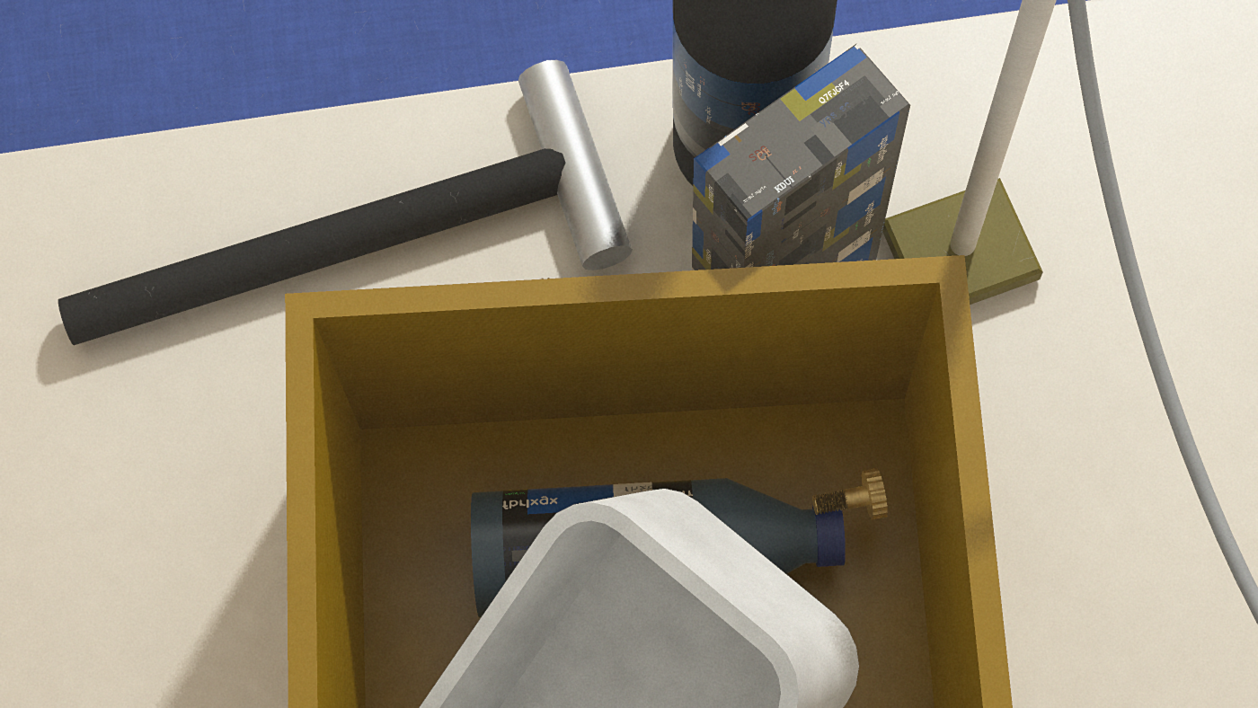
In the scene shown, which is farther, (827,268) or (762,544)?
(762,544)

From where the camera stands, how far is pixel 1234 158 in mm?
1248

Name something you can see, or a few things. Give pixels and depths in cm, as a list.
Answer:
- bolt (856, 497): 113.6 cm
- box (803, 173): 104.0 cm

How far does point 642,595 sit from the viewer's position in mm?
1047

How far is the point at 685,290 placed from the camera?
3.439 feet

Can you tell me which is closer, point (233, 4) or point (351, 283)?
point (351, 283)

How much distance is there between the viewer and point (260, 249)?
1214 millimetres

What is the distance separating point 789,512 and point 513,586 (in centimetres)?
20.0

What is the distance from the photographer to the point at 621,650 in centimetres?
105.1

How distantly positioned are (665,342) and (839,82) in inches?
5.77

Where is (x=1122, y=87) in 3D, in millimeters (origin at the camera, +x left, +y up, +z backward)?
(-261, 141, -1262)

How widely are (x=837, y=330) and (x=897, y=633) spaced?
0.17 m

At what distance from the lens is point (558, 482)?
3.918 feet

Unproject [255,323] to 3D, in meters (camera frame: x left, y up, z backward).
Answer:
(0.192, 0.016, -1.228)

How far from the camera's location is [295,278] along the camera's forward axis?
4.053 ft

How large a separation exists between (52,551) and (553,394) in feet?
0.87

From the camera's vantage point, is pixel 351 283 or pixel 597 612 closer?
pixel 597 612

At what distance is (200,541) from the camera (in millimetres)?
1191
